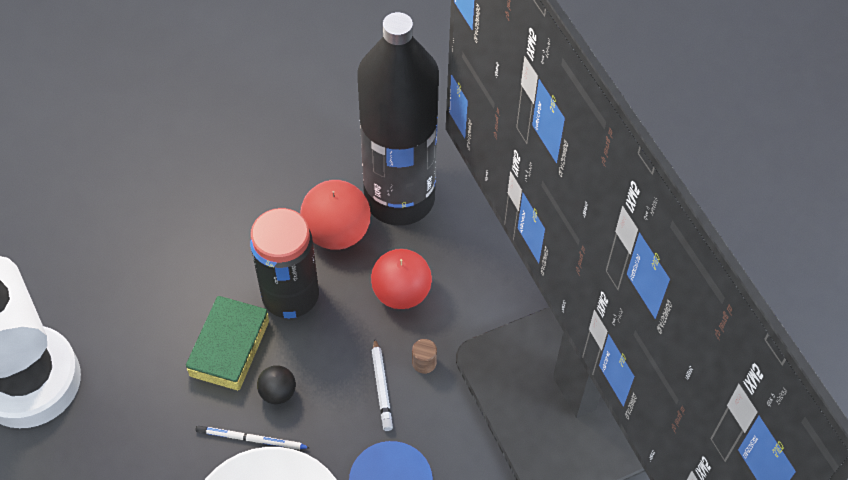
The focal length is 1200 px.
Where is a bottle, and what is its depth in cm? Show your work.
Location: (398, 124)
Edge pixels: (360, 119), (437, 119)
Size in pixels = 437 − 360 = 77 px
Actual size ≈ 8.5 cm
Distance = focal length × actual size / size in pixels = 1200 × 8.5 / 77 = 132.5 cm
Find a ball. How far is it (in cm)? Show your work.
Location: (276, 384)
Edge pixels: (257, 384), (295, 384)
Size in pixels = 295 − 257 = 38 px
Actual size ≈ 4.1 cm
Distance = focal length × actual size / size in pixels = 1200 × 4.1 / 38 = 129.5 cm
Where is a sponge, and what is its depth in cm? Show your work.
Location: (227, 343)
Edge pixels: (210, 382), (244, 303)
Size in pixels = √((244 − 210)² + (382 − 303)²) = 86 px
Actual size ≈ 9.8 cm
Distance = focal length × actual size / size in pixels = 1200 × 9.8 / 86 = 136.7 cm
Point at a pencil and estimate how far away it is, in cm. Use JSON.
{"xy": [382, 387], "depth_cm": 133.4}
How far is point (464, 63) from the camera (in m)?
1.210
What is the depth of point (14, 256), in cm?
143.1
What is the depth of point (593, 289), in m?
1.096
